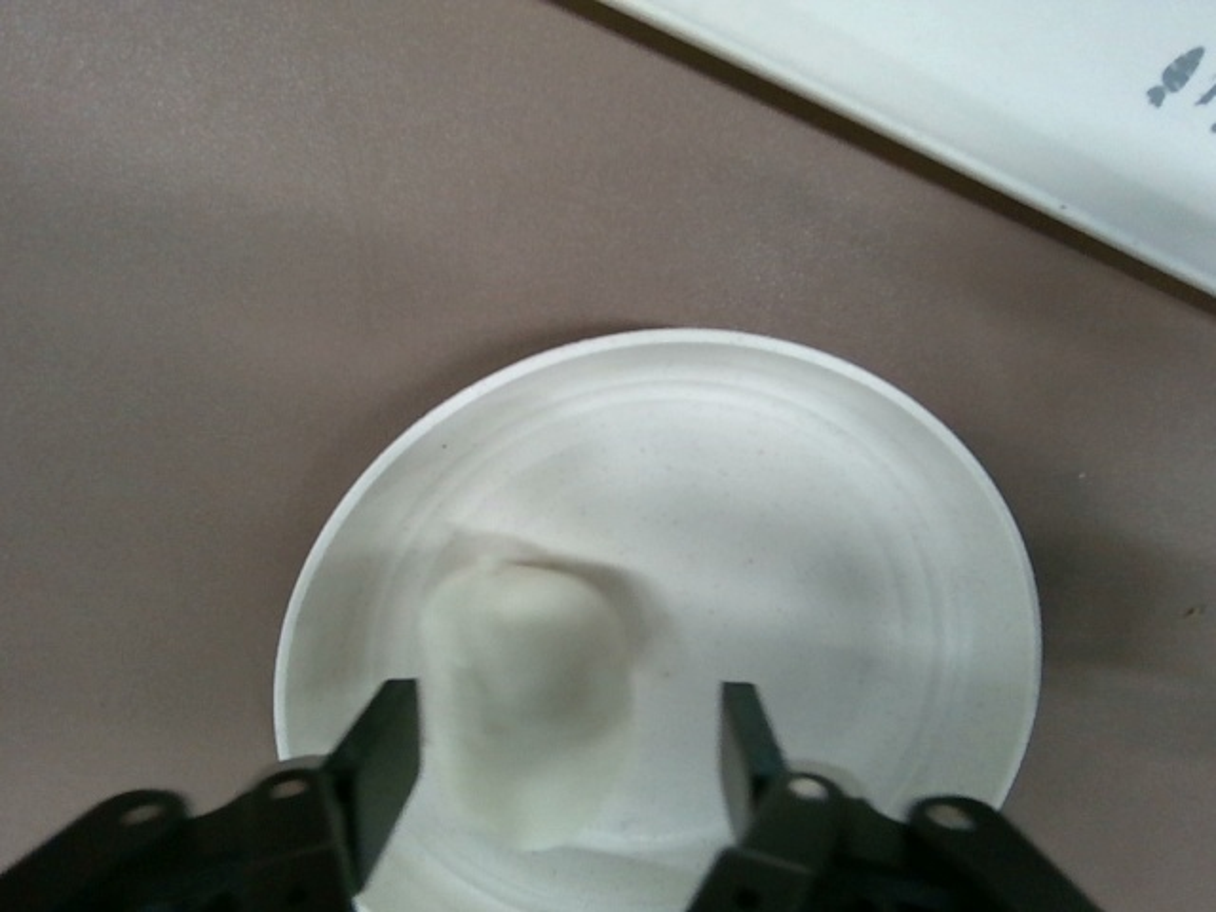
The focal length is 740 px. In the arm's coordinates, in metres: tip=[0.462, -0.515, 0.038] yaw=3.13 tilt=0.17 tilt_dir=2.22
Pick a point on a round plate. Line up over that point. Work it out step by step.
Round plate: pixel (800, 536)
Going straight down, the gripper lands at: (562, 674)
Error right in the picture ≈ 0.066 m
Error up in the picture ≈ 0.034 m
Picture right, in the arm's axes = (cos(yaw), sin(yaw)) = (cos(3.13), sin(3.13)) = (-1.000, 0.012)
Picture up, in the arm's axes = (-sin(yaw), cos(yaw)) = (-0.012, -1.000)
Move = error right × picture right + error up × picture up = 0.066 × (-1.000, 0.012) + 0.034 × (-0.012, -1.000) = (-0.066, -0.033) m
New position = tip + move = (0.462, -0.515) + (-0.066, -0.033) = (0.396, -0.548) m
Distance to move = √((-0.066)² + (-0.033)²) = 0.074 m
Lined up before moving (within 0.02 m)? 0.074 ≥ 0.02, so no
